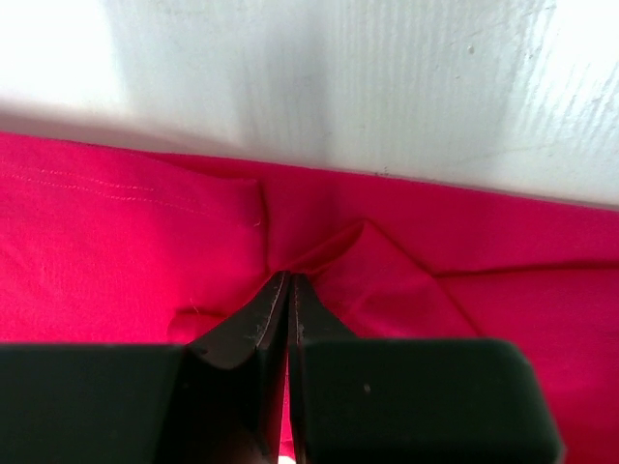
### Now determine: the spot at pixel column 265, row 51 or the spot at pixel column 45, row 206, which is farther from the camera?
My answer is the spot at pixel column 45, row 206.

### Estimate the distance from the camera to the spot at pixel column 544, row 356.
It's 14.1 cm away.

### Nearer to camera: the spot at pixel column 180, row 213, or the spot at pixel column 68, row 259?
That would be the spot at pixel column 180, row 213.

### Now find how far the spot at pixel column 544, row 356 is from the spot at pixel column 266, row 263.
approx 11.1 cm

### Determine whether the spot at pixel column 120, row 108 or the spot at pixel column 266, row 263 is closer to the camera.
The spot at pixel column 120, row 108 is nearer the lens.

